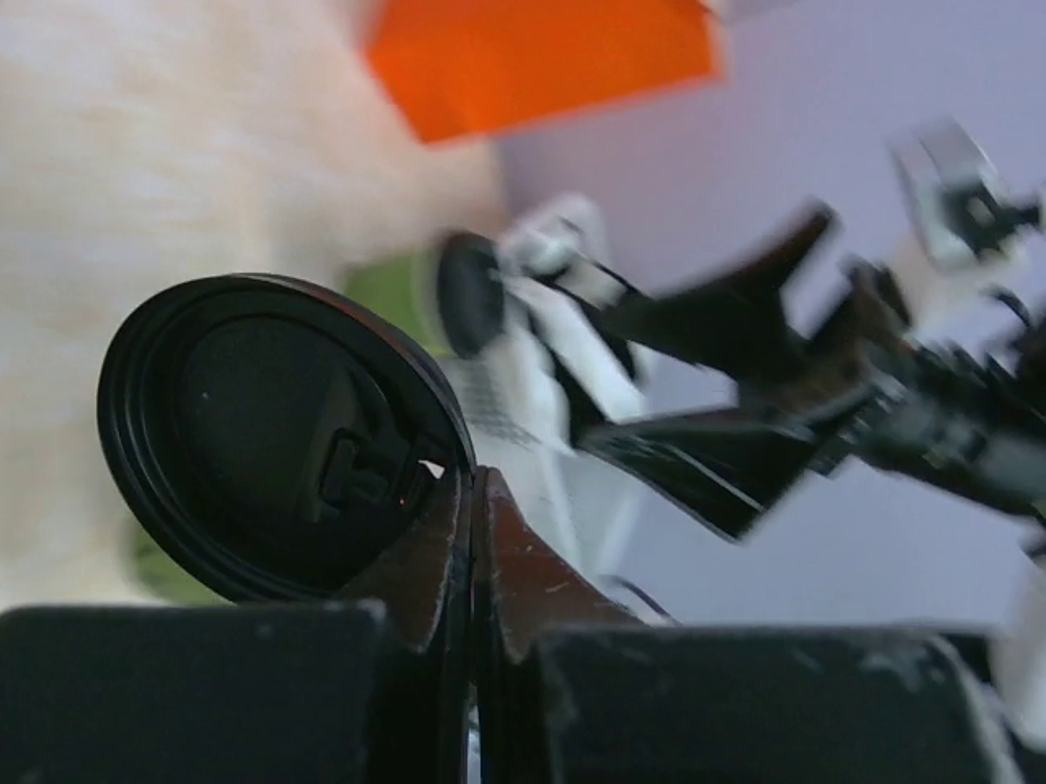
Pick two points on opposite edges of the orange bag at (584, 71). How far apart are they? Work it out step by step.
Real size ~ 27.7 cm
Endpoints: (375, 71), (721, 71)
Size in the image = 721 - 375 = 346 px
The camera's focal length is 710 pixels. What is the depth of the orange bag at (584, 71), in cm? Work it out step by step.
Distance = focal length * real size / size in the image = 710 * 27.7 / 346 = 56.8 cm
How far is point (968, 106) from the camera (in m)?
0.656
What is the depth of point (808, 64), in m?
0.701
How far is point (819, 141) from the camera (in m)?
0.715
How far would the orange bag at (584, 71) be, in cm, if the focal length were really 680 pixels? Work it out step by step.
Distance = focal length * real size / size in the image = 680 * 27.7 / 346 = 54.4 cm
